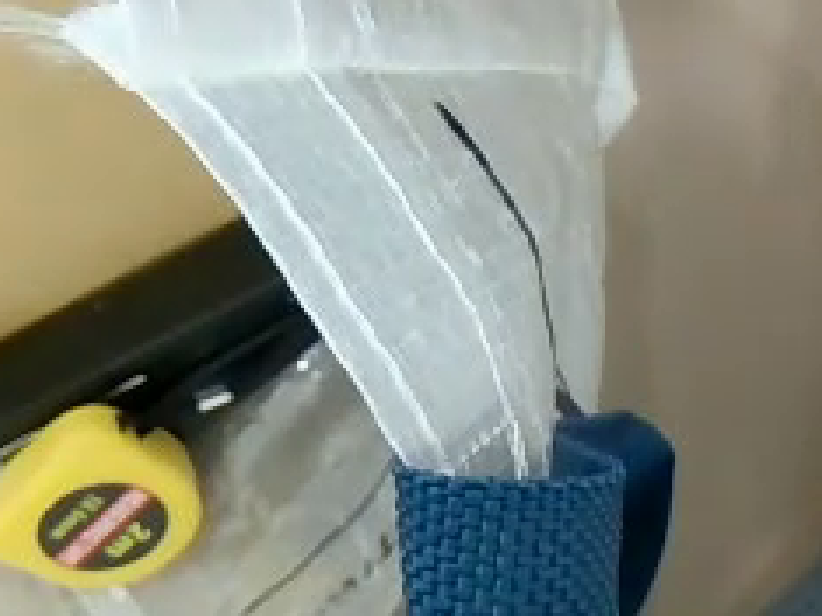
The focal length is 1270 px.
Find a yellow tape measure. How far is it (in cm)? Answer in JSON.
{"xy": [96, 509], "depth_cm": 36.9}
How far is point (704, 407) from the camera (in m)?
0.39
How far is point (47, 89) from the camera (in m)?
0.33
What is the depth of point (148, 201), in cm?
36.0
